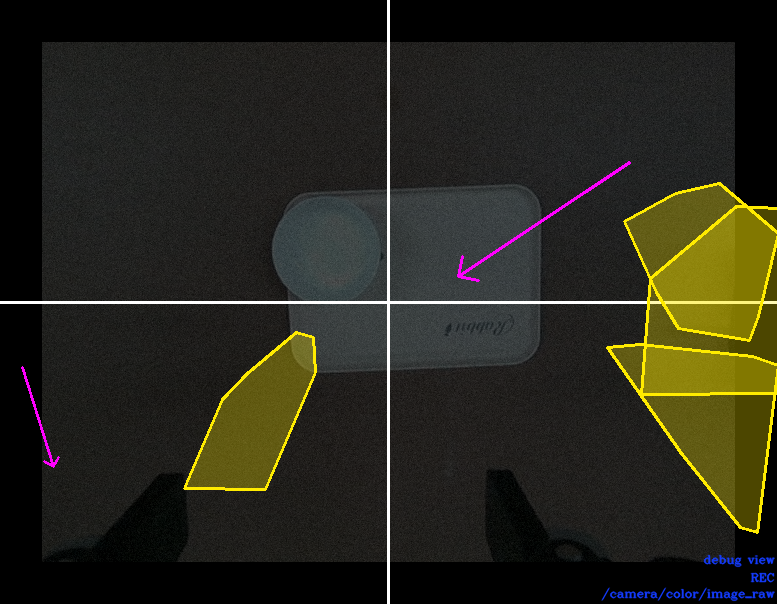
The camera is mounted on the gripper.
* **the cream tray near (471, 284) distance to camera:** 24 inches
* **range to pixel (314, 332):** 25 inches
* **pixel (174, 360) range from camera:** 24 inches
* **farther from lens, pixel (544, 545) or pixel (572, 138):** pixel (572, 138)
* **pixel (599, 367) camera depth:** 26 inches
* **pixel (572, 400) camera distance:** 26 inches
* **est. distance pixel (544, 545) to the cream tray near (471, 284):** 20 inches
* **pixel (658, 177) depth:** 24 inches
